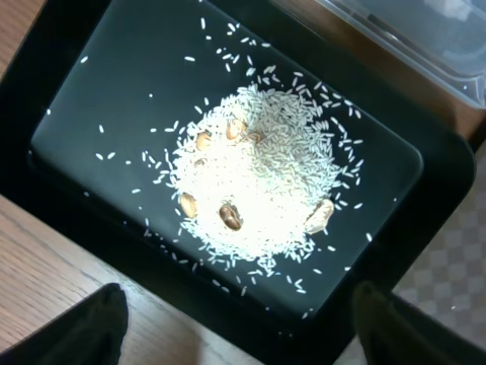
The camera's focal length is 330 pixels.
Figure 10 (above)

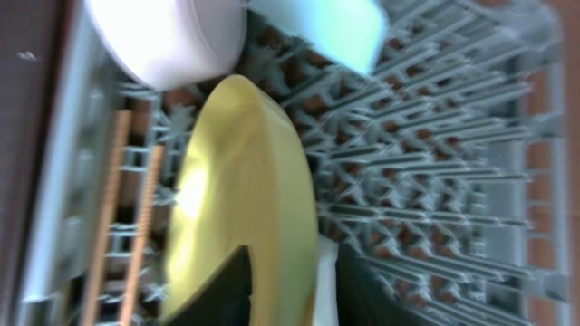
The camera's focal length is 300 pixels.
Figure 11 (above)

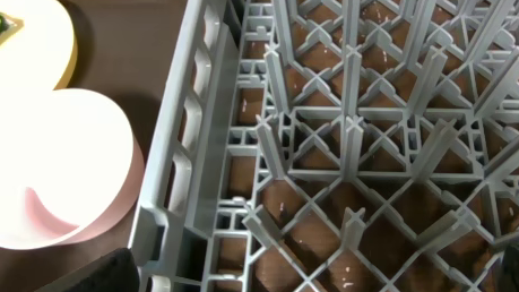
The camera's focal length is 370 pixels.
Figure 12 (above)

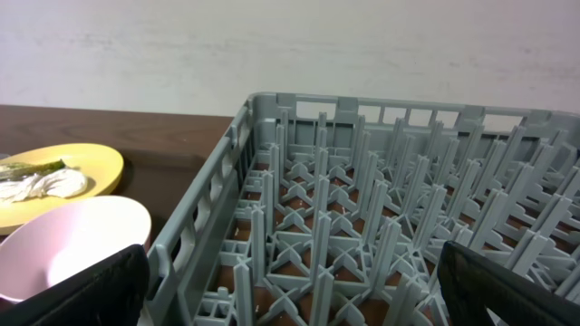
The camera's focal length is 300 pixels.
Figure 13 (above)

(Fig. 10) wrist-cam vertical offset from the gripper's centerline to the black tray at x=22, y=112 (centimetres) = up: 2
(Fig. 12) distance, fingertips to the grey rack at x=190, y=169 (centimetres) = 16
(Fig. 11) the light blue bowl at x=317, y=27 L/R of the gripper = right
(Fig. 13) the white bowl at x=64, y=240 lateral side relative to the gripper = left
